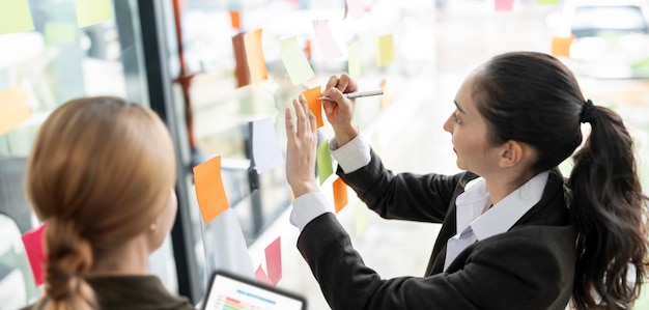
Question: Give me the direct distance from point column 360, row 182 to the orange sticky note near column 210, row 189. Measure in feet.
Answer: 0.9 ft

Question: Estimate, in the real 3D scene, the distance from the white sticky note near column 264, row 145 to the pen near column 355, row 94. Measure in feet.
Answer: 0.5 ft

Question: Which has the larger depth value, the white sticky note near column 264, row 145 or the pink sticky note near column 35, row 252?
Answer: The white sticky note

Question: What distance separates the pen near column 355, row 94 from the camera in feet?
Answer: 5.5 ft

